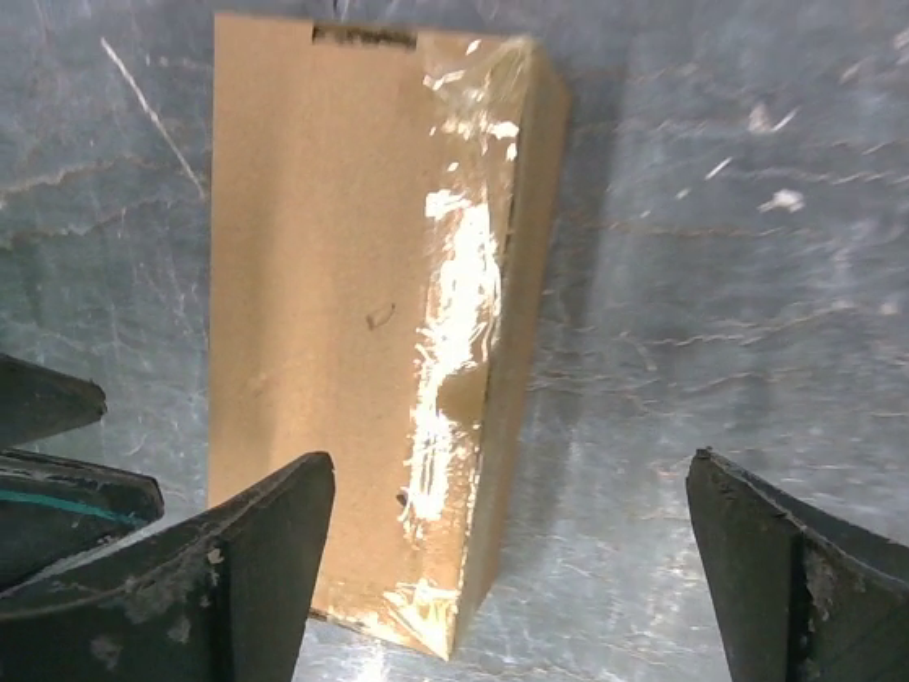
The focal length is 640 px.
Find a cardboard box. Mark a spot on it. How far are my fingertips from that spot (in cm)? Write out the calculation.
Where the fingertips would meet: pixel (507, 469), depth ≈ 14.9 cm
Cardboard box: pixel (387, 158), depth ≈ 16.9 cm
Forward = object depth - fingertip depth = 16.9 - 14.9 = 2.0 cm
Right of the fingertips ≈ -3.2 cm
Down from the fingertips ≈ -8.0 cm
Total distance = √(forward² + right² + down²) = √(2.0² + (-3.2)² + (-8.0)²) = 8.8 cm
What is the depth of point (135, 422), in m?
0.277
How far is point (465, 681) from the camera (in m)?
0.265
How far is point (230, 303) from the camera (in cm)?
19.1
